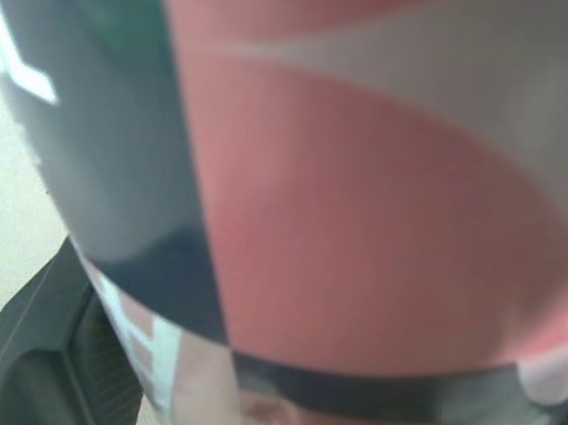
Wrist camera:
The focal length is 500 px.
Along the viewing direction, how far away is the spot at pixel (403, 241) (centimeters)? Maybe 4.7 cm.
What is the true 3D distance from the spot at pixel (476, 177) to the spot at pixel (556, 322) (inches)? Around 1.0 in, point to point.
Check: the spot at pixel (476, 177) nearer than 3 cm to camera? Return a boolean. False
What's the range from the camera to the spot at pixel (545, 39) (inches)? 1.5 in.
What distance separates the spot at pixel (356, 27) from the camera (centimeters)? 3.9 cm from the camera.
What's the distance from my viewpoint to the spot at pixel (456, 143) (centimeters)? 4.3 cm.
